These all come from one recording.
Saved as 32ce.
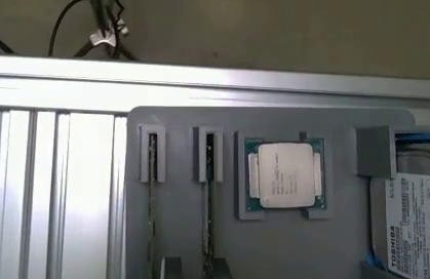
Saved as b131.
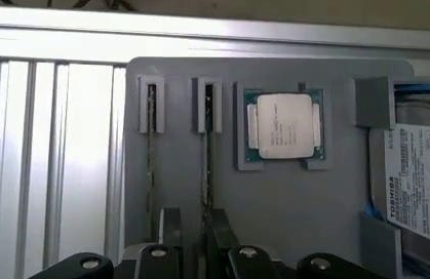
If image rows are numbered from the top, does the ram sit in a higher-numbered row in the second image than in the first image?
No
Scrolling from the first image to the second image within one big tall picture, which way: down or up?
Down
